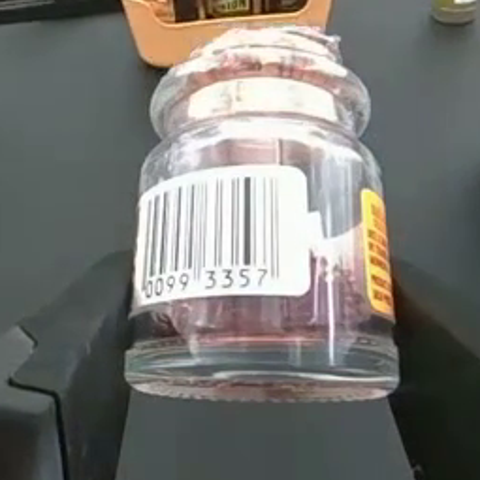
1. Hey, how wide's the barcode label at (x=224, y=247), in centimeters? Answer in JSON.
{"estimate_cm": 1.8}
